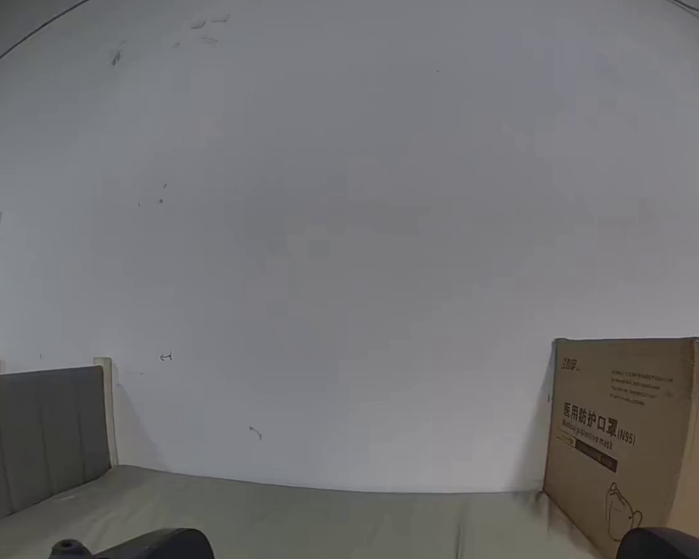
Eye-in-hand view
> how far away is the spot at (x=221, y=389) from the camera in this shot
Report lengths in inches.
43.0 inches
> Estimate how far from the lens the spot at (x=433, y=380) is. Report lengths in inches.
40.2 inches
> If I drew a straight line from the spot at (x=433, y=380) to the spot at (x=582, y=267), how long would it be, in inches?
24.0 inches
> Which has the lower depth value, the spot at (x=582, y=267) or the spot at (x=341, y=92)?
the spot at (x=582, y=267)
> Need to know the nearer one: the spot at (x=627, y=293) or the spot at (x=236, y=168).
the spot at (x=627, y=293)
